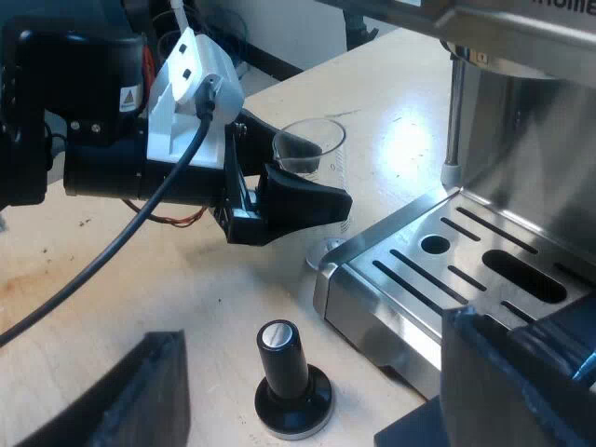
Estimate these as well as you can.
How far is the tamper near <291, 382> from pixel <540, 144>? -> Around 0.206 m, point to point.
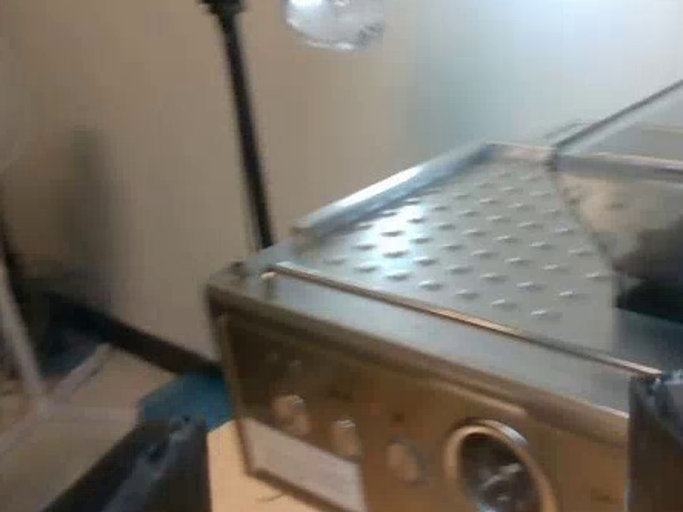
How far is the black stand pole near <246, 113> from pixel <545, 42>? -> Around 0.419 m, point to point.
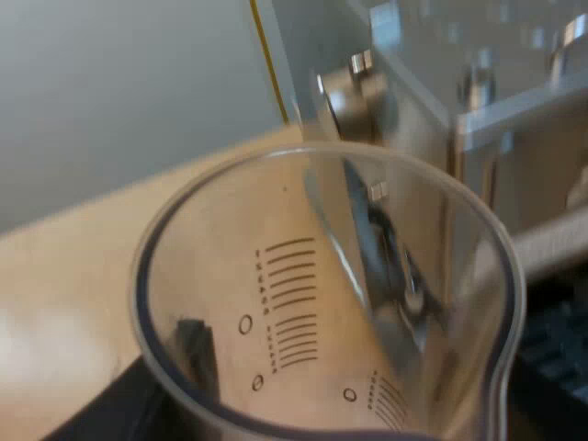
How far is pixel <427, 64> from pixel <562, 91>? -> Around 0.038 m, point to point.
